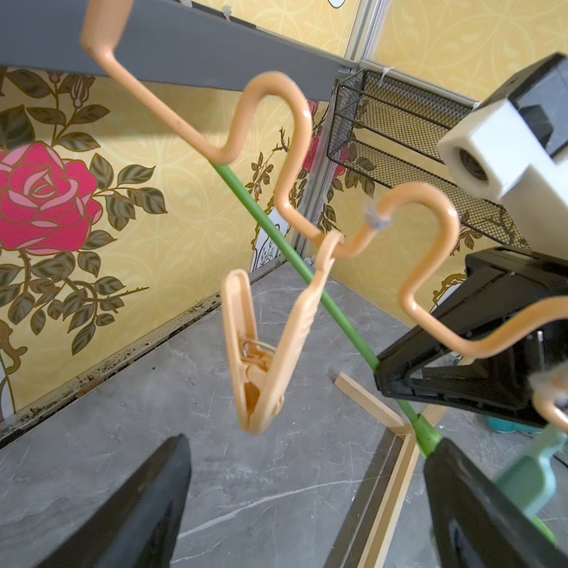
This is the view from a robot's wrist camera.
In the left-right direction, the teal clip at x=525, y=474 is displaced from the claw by 69 mm to the right.
